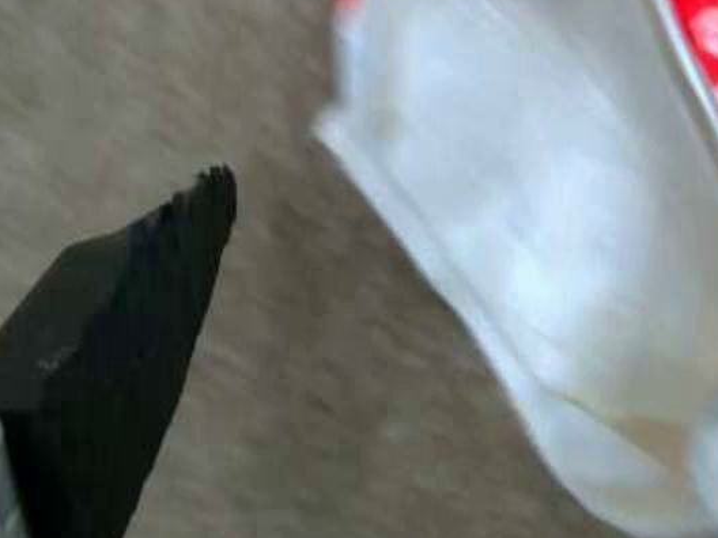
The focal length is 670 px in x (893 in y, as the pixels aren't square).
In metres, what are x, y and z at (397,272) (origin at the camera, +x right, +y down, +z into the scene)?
(0.009, 0.000, 0.146)

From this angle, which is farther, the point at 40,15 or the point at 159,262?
the point at 40,15

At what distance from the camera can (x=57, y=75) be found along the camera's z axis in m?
0.146

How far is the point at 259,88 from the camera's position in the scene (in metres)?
0.149

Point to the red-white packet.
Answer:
(603,154)

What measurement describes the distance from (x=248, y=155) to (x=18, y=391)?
0.075 meters

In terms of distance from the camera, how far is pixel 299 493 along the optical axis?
0.457 feet

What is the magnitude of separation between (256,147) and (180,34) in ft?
0.083

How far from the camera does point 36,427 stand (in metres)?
0.077

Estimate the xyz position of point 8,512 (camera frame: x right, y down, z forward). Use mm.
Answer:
(-36, 19, 76)

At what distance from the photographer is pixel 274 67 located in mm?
150

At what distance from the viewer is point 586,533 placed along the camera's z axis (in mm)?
141

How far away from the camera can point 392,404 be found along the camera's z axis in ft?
0.468

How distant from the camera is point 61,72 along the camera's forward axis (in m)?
0.146

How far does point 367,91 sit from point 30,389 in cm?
8.3

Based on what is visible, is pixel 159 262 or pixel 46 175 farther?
pixel 46 175

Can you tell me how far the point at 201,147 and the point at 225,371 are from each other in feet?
0.118

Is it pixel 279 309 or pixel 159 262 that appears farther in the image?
pixel 279 309
